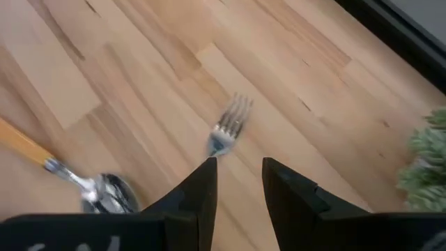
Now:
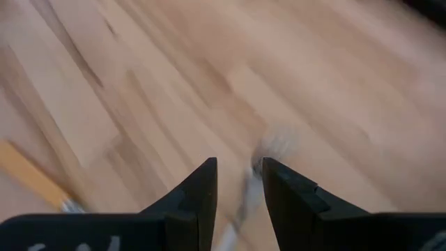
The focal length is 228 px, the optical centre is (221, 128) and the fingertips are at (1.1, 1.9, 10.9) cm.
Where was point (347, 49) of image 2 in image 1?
[297, 37]
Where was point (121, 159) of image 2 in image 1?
[102, 124]
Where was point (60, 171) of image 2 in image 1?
[42, 133]
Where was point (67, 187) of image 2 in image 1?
[49, 147]
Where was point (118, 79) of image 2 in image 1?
[96, 51]
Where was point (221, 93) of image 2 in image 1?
[190, 68]
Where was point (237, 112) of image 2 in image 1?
[205, 85]
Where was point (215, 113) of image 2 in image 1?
[185, 85]
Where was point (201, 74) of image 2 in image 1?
[173, 50]
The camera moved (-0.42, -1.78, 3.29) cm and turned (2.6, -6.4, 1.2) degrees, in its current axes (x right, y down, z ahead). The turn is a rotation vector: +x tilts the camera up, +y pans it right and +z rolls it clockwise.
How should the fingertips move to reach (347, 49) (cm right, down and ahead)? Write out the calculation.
Same point in image 1: (297, 37)
Lens distortion: small
Corrected for the turn = (297, 37) rotated by (-2.6, 6.4, -1.2) degrees = (323, 43)
Disparity in x = 323 - 347 = -24 px
Pixels from centre = 323 - 221 = 102 px
Depth = (focal length * move right - pixels from centre * move ahead) / disparity = (228 * (-0.42) - 102 * 3.29) / (-24) = (-95.76 - 335.58) / (-24) = -431.34 / (-24) = 18.0 cm
Right of the camera: about 10.1 cm
Down from the camera: about -6.3 cm
Offset = (right, down, depth) - fingertips = (10.1, -6.3, 18.0) - (1.1, 1.9, 10.9) = (9.0, -8.2, 7.1) cm
Between the fingers? no
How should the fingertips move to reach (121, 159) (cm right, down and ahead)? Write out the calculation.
Same point in image 1: (102, 124)
Lens distortion: small
Corrected for the turn = (102, 124) rotated by (-2.6, 6.4, -1.2) degrees = (133, 136)
Disparity in y = 136 - 159 = -23 px
Pixels from centre = 136 - 128 = 8 px
Depth = (focal length * move down - pixels from centre * move ahead) / disparity = (228 * (-1.78) - 8 * 3.29) / (-23) = (-405.84 - 26.32) / (-23) = -432.16 / (-23) = 18.8 cm
Right of the camera = (x - centre x) * depth / focal length = (121 - 221) * 18.8 / 228 = -8.2 cm
Down from the camera = (y - centre y) * depth / focal length = (159 - 128) * 18.8 / 228 = 2.6 cm
Offset = (right, down, depth) - fingertips = (-8.2, 2.6, 18.8) - (1.1, 1.9, 10.9) = (-9.3, 0.7, 7.9) cm
Between the fingers? no
